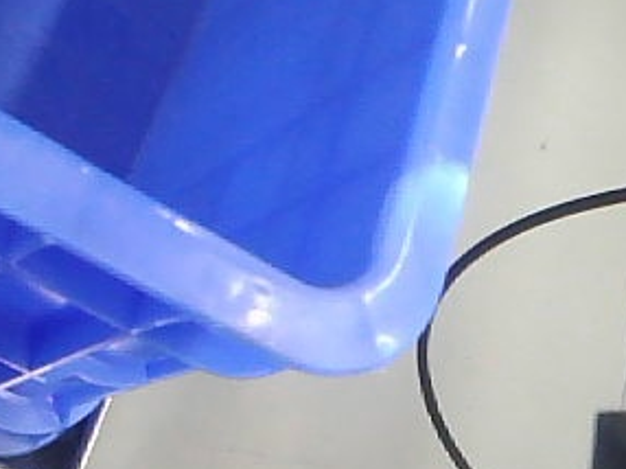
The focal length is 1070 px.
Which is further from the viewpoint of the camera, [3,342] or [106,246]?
[3,342]

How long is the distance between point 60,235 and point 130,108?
21.5 cm

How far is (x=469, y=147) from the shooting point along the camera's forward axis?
216 mm

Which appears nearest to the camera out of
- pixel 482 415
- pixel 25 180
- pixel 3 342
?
pixel 25 180

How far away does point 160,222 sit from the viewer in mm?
170

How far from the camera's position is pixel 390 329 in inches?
7.55

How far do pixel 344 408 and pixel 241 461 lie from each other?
14.4 cm

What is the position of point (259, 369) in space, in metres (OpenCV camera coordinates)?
(-0.010, 0.025, 0.197)

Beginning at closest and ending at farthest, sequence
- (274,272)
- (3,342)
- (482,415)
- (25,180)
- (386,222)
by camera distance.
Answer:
(25,180) < (274,272) < (386,222) < (3,342) < (482,415)

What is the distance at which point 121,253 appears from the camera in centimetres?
16.5

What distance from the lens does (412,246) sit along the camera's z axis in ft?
0.658

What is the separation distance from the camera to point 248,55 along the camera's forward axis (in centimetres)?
32.8

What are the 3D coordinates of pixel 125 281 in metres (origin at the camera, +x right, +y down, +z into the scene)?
(-0.032, 0.008, 0.183)

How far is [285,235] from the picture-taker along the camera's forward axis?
234 mm

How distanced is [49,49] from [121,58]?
0.027m

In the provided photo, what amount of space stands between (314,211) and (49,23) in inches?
6.82

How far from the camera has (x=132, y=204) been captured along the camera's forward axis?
0.552ft

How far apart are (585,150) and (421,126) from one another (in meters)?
1.434

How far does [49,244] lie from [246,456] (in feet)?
3.333

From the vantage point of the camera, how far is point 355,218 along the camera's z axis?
0.211 m

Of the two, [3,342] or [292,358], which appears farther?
[3,342]

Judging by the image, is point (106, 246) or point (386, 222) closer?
point (106, 246)

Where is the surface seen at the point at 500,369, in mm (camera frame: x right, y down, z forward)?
(235, 170, 1385)
